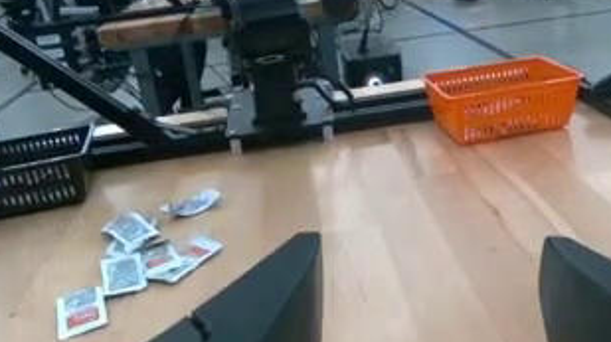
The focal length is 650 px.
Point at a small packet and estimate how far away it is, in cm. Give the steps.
Position in the image: (82, 307)
Opposite edges: (58, 320), (103, 305)
Size in pixels = sqrt((103 - 58)^2 + (320 - 305)^2) = 47 px
Actual size: about 3.1 cm
Depth = focal length * actual size / size in pixels = 650 * 3.1 / 47 = 42.9 cm
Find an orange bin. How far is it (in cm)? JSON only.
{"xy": [499, 99], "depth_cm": 66.4}
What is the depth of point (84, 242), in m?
0.559
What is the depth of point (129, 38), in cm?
158.9
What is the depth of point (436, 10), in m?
4.011
